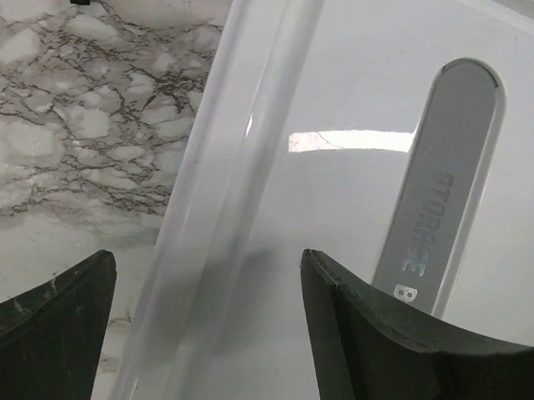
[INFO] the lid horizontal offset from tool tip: 9 centimetres to the right
